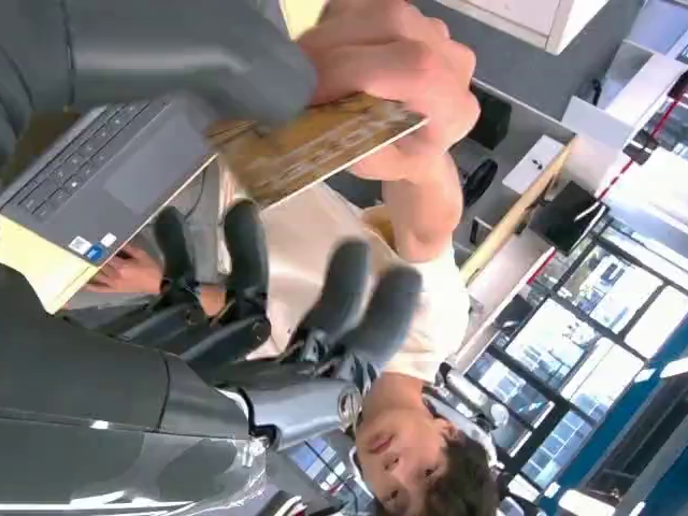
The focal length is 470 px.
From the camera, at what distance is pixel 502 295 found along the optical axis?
9.655 ft

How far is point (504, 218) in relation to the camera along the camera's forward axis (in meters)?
2.67

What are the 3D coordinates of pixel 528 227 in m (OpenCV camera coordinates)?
(1.156, -0.193, 3.007)

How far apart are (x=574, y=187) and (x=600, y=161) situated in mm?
217

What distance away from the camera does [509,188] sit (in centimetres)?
276.2

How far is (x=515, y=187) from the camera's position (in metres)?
2.74

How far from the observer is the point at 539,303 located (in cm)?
503.9

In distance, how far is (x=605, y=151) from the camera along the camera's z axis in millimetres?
2822

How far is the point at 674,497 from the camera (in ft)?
10.31

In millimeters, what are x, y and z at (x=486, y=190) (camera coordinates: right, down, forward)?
(879, -417, 2952)

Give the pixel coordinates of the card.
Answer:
[315, 146]

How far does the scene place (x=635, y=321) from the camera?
469.9 cm
